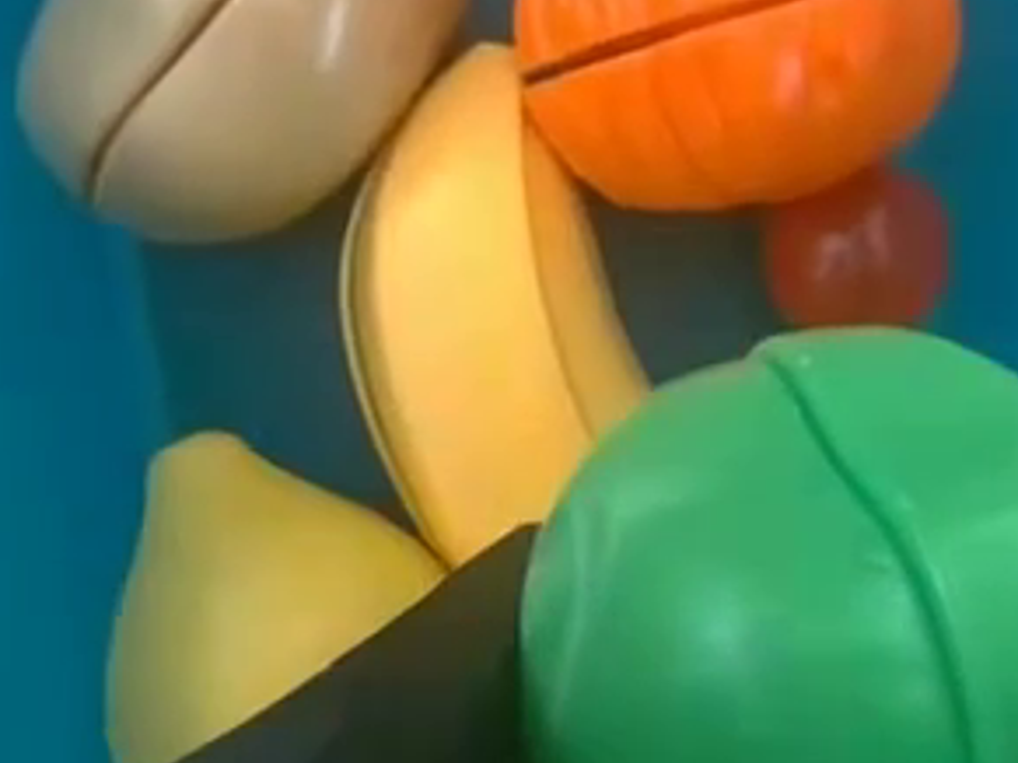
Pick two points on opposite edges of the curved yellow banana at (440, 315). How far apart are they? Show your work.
Actual span ~ 3.2 cm
Edge pixels: (349, 352), (595, 253)
Apparent span = sqrt((595 - 349)**2 + (352 - 253)**2) = 265 px
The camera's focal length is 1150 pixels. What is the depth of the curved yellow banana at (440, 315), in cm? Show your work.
Distance = focal length * actual span / apparent span = 1150 * 3.2 / 265 = 13.9 cm
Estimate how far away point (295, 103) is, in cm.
12.6
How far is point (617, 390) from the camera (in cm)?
13.8
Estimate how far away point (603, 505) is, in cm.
8.1
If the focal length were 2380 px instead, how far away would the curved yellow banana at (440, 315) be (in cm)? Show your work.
Distance = focal length * actual span / apparent span = 2380 * 3.2 / 265 = 28.7 cm
